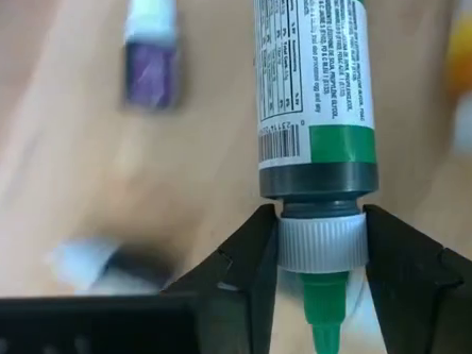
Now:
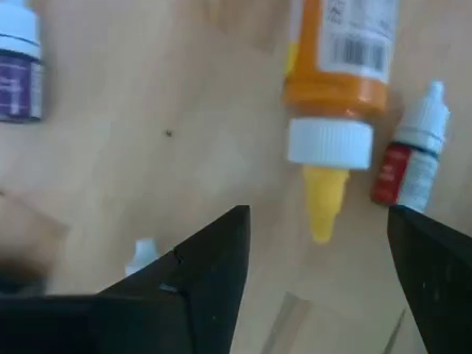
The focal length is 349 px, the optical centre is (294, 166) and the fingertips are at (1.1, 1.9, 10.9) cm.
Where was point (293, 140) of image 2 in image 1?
[465, 123]
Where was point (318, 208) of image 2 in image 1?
out of view
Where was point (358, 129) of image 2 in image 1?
out of view
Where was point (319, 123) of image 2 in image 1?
out of view
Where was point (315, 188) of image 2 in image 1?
out of view
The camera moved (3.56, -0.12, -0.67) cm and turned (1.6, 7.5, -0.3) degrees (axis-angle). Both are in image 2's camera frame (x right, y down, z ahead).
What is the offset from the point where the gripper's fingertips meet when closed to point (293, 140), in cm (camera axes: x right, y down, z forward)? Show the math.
Match in image 1: (465, 123)
Lens distortion: small
Corrected for the turn = (465, 123) rotated by (-1.6, -7.5, 0.3) degrees = (411, 136)
Shift in x = 411 − 293 = 118 px
Pixels from centre = 411 − 294 = 117 px
Depth = (focal length × move right − pixels from centre × move ahead) ÷ shift = (349 × 3.56 − 117 × (-0.67)) ÷ 118 = (1242.44 − (-78.39)) ÷ 118 = 1320.83 ÷ 118 = 11.2 cm
Right of the camera = (x − centre x) × depth ÷ focal length = (293 − 294) × 11.2 ÷ 349 = 0.0 cm
Down from the camera = (y − centre y) × depth ÷ focal length = (140 − 166) × 11.2 ÷ 349 = -0.8 cm
From the fingertips = (right, down, depth) − fingertips = (0.0, -0.8, 11.2) − (1.1, 1.9, 10.9) = (-1.1, -2.7, 0.3) cm
If I closed now, would that point be between the fingertips? no
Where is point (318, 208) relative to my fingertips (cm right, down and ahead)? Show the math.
Match in image 1: out of view, so can't triangulate
Estimated depth ≈ 11.2 cm
Right of the camera = (x − centre x) × depth ÷ focal length = (318 − 294) × 11.2 ÷ 349 = 0.8 cm
Down from the camera = (y − centre y) × depth ÷ focal length = (208 − 166) × 11.2 ÷ 349 = 1.3 cm
From the fingertips = (right, down, depth) − fingertips = (0.8, 1.3, 11.2) − (1.1, 1.9, 10.9) = (-0.3, -0.6, 0.3) cm
If I closed now, would that point be between the fingertips? yes
